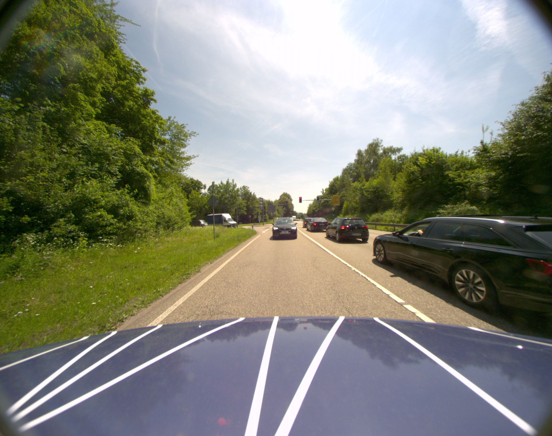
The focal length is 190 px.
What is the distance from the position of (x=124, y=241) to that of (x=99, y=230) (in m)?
0.99

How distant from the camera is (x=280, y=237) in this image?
14.2 metres

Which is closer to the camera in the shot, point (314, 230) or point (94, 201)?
point (94, 201)

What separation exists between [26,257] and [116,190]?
20.3 ft

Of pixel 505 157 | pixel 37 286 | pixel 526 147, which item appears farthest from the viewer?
pixel 505 157

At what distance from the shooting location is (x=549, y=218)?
383 inches

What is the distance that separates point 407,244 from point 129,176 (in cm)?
1264

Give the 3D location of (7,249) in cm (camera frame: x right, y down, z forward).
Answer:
(-716, 78, 516)

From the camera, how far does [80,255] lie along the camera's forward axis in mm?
5999

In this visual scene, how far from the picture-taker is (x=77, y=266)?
5.82 metres

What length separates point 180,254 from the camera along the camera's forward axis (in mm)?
8883

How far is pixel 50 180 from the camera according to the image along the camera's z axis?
6.24 meters

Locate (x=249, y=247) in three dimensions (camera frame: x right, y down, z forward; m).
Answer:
(-1.55, 1.53, 10.83)

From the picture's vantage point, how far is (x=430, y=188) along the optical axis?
18.6 metres

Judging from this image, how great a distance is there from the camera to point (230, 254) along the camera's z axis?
9.04 meters

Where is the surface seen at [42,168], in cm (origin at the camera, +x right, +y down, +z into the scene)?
(-724, -160, 599)

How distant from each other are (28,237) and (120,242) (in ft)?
9.39

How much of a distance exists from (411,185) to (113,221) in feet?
81.3

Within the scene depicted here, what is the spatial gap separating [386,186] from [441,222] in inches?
621

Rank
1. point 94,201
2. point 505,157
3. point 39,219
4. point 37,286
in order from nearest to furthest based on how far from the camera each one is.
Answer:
point 37,286 → point 39,219 → point 94,201 → point 505,157

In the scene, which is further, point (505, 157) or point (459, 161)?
point (459, 161)

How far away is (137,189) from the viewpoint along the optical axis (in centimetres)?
1039
